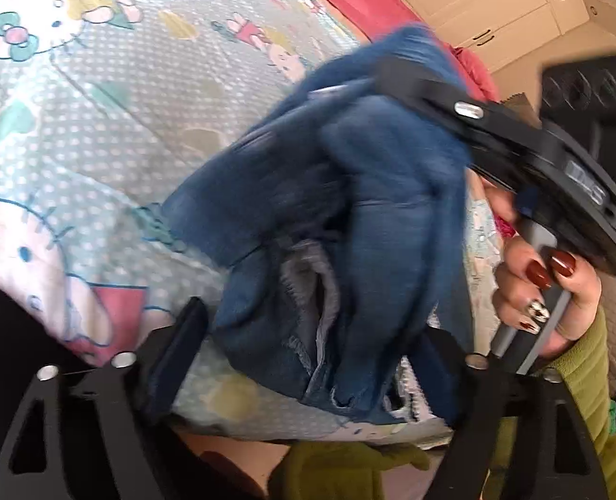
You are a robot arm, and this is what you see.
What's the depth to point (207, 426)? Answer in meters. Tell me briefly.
Measured from the camera, point (207, 426) is 0.120 m away.
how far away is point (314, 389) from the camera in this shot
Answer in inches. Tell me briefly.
In camera coordinates, point (314, 389) has a depth of 4.9 in.
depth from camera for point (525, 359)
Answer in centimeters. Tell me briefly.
From the lens, point (525, 359) is about 13.8 cm away.
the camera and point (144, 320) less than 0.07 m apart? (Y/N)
N
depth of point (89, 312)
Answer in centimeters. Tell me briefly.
Point (89, 312) lies at roughly 8.8 cm from the camera.
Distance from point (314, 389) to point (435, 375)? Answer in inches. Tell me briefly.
distance from point (435, 375) to point (314, 389) is roughly 2.5 in
